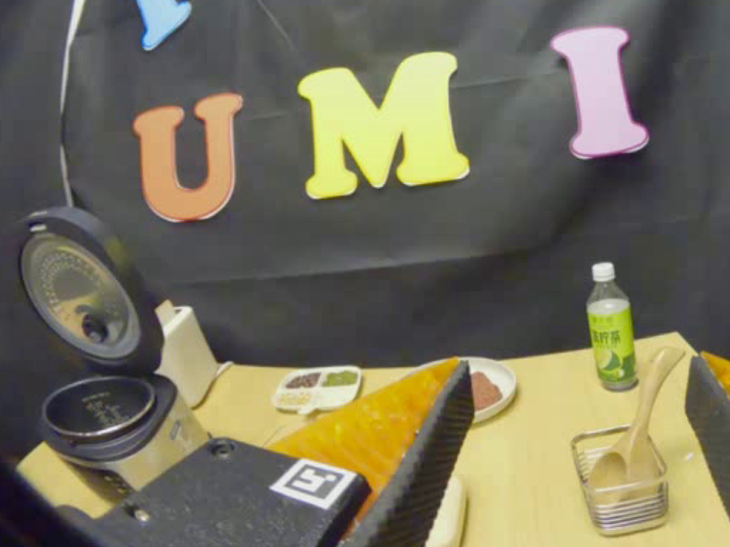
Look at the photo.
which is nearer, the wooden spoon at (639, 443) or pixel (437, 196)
The wooden spoon at (639, 443)
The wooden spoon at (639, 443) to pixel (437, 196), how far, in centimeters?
69.9 centimeters
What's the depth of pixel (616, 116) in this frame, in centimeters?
74.7 centimeters
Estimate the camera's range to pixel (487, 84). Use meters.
0.851 meters
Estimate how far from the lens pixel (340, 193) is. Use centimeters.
98.6 centimeters
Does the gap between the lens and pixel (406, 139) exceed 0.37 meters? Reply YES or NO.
YES
